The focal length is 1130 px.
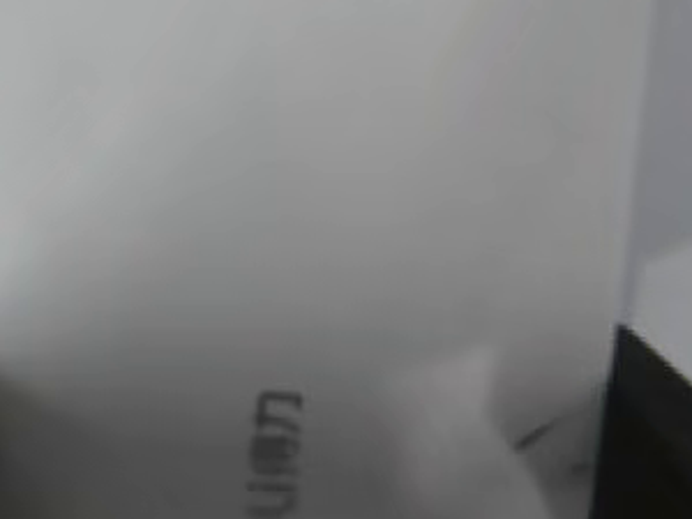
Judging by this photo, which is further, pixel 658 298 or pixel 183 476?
pixel 658 298

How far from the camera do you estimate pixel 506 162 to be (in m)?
0.10

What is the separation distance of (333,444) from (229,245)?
0.02 metres

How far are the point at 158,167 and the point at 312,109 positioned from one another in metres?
0.01

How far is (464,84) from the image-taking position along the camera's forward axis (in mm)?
96

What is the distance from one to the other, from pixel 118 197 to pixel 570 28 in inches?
1.63

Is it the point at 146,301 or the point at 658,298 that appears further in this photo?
the point at 658,298

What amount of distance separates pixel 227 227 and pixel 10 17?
0.085 ft

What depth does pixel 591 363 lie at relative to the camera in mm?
106

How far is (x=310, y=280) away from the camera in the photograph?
0.334 ft

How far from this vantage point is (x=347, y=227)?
0.10 meters

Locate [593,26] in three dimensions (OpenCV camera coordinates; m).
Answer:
(0.021, -0.020, 0.096)

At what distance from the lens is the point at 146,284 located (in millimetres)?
101

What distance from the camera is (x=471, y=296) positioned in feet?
0.34

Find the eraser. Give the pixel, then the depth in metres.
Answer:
(277, 174), 0.098 metres

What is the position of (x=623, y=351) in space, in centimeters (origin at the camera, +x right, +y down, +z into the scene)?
(2.6, 0.8, 10.9)

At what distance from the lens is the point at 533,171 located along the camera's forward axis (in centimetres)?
9.9
